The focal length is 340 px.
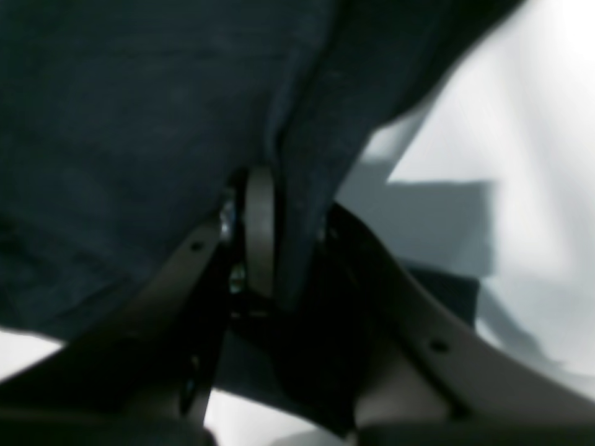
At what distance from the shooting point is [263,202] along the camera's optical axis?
9.4cm

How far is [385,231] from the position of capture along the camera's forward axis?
0.474 feet

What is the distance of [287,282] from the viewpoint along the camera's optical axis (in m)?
0.10

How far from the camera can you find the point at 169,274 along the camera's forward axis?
74 millimetres

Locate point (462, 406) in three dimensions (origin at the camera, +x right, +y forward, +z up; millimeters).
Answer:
(22, 47, -25)

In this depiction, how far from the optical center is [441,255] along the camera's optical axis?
140 mm

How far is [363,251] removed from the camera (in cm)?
8.3

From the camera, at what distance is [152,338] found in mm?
57

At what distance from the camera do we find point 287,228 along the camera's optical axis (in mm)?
98

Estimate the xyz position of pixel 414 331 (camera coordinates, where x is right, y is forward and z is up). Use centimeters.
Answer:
(2.0, 6.0, -1.9)

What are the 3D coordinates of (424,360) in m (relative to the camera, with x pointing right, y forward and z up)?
(0.020, 0.055, -0.022)

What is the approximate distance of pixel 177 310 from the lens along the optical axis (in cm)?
6.4
